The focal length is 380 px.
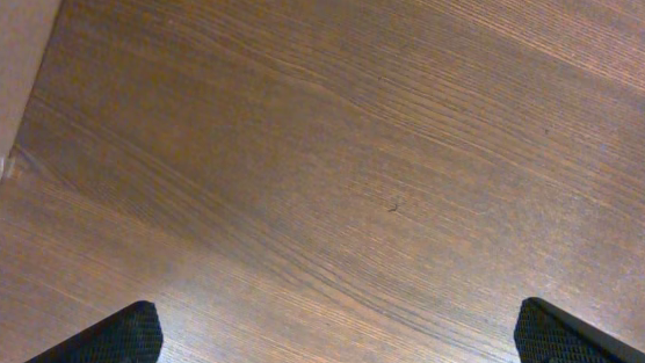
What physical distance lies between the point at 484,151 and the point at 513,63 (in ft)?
0.266

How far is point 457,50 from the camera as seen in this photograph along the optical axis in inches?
12.88

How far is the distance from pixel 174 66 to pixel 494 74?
0.290m

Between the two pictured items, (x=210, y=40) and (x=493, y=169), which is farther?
(x=210, y=40)

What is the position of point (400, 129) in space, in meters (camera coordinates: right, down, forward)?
(0.070, -0.047, 0.334)

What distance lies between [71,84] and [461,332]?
0.430m

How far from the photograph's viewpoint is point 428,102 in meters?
0.331

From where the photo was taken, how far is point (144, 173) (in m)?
0.360

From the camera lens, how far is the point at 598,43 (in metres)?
0.314

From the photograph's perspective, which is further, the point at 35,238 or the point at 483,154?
the point at 35,238

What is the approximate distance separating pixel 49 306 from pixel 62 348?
1.257ft

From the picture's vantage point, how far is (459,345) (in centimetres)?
33.3

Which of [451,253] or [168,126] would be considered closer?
[451,253]

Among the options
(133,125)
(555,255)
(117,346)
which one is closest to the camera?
(117,346)

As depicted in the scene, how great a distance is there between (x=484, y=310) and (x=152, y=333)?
311 mm

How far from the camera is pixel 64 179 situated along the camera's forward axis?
0.369 metres

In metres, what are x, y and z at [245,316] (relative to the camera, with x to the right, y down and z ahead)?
(-0.071, 0.126, 0.353)

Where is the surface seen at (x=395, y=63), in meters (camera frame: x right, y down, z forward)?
(0.065, -0.105, 0.333)

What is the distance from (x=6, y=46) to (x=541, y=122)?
0.475m

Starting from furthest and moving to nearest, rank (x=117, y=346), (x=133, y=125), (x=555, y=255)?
(x=133, y=125)
(x=555, y=255)
(x=117, y=346)

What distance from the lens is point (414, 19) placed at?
0.330 meters

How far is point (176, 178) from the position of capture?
35.7cm

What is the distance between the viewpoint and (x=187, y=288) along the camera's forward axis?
14.10 inches
